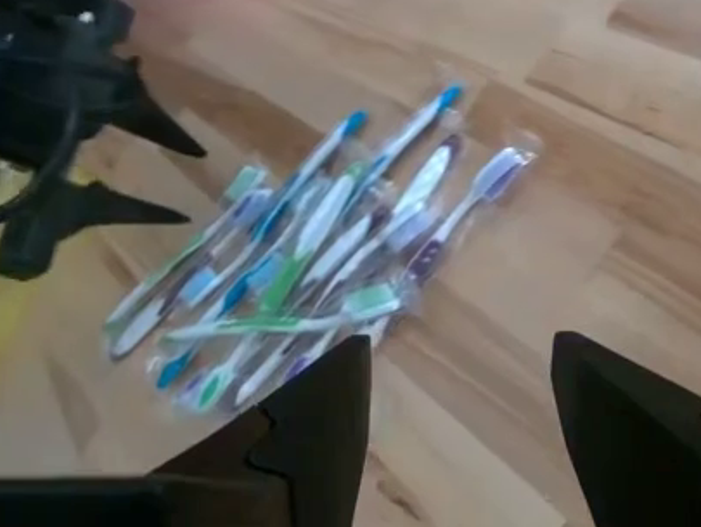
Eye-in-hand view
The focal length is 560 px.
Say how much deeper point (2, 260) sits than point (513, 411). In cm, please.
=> I'd say 5.0 centimetres.
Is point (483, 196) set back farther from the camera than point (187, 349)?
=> no
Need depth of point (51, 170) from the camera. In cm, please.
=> Depth: 33.4 centimetres.
